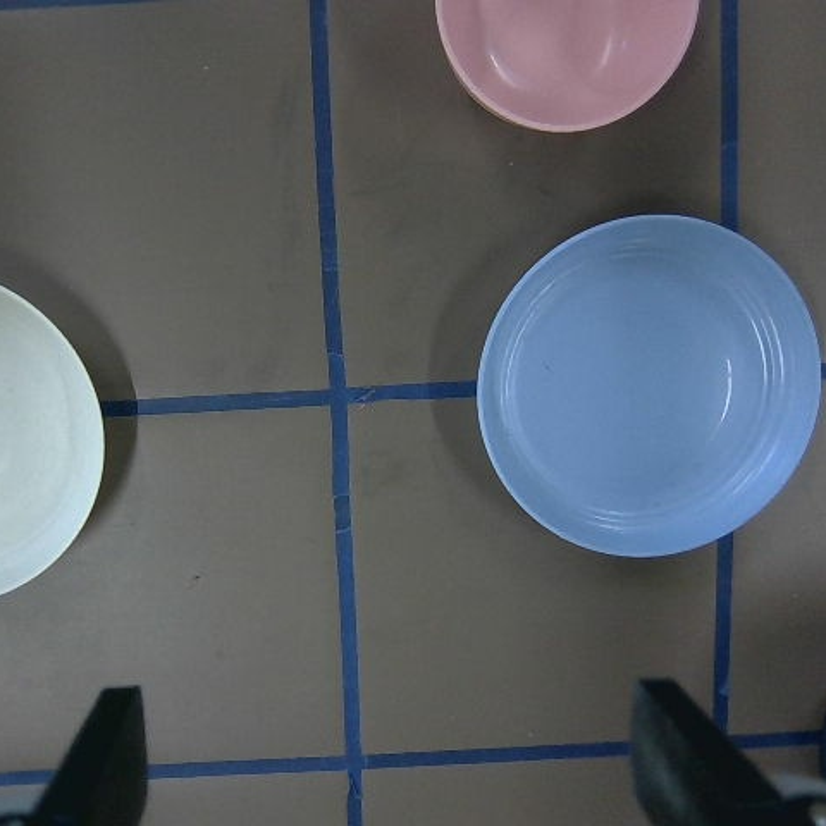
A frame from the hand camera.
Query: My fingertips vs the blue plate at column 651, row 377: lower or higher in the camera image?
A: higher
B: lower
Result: B
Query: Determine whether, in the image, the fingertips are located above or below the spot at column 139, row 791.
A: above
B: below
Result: A
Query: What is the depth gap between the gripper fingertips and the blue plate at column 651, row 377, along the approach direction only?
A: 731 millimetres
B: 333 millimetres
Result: B
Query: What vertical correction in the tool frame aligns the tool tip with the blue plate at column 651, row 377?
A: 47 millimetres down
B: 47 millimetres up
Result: B
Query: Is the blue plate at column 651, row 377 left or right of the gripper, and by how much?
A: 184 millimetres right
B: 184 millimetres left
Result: A
